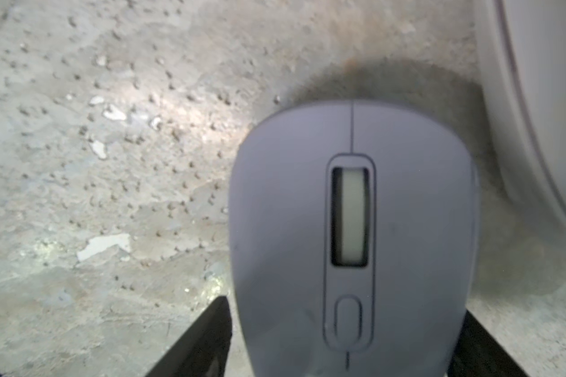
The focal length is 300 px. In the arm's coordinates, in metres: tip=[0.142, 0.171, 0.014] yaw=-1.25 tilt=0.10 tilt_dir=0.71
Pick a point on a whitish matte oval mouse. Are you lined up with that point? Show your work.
Whitish matte oval mouse: pixel (345, 332)
Spot straight below the gripper: (330, 282)
Gap right in the picture ≈ 0.004 m
Gap up in the picture ≈ 0.019 m, ignoring height (the point only appears below the landing spot because of the viewpoint)
Picture right, in the arm's axes = (cos(yaw), sin(yaw)) = (cos(-1.25), sin(-1.25)) = (0.315, -0.949)
Picture up, in the arm's axes = (-sin(yaw), cos(yaw)) = (0.949, 0.315)
Move = gap right * picture right + gap up * picture up = 0.004 * (0.315, -0.949) + 0.019 * (0.949, 0.315) = (0.019, 0.002) m
New position = tip + move = (0.142, 0.171) + (0.019, 0.002) = (0.161, 0.173) m
Distance to move = sqrt(0.019^2 + 0.002^2) = 0.019 m
Lined up (within 0.02 m)? 0.019 < 0.02, so yes
